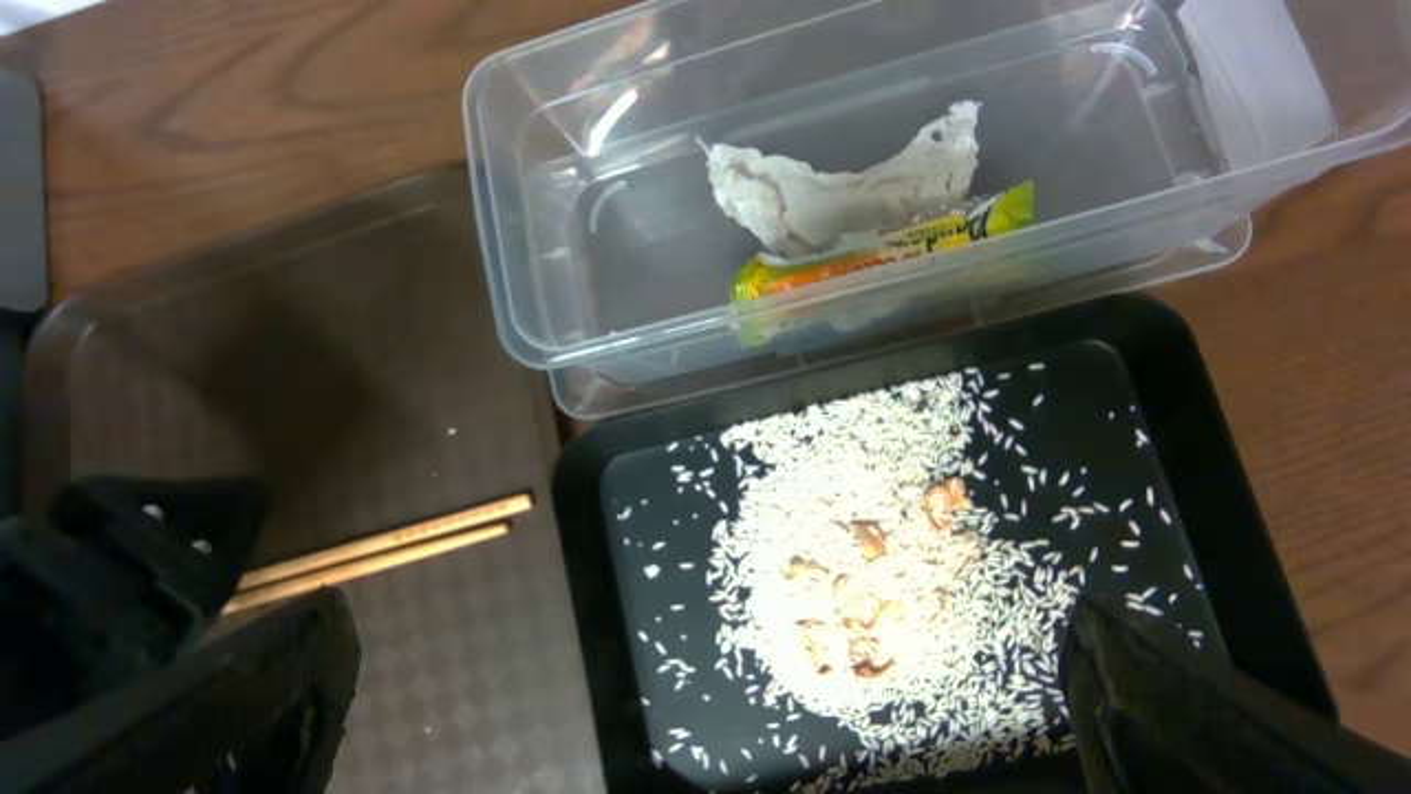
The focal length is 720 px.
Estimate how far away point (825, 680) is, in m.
0.317
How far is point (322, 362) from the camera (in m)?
0.385
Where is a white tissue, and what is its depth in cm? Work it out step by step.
Position in the image: (796, 206)
Opposite edges: (721, 207), (977, 162)
Apparent span = √((977 - 721)² + (207 - 162)²) = 260 px
Actual span ≈ 11.8 cm
Depth = focal length · actual span / apparent span = 720 · 11.8 / 260 = 32.7 cm
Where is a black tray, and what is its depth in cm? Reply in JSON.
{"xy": [1129, 331], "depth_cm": 30.9}
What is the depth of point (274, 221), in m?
0.403
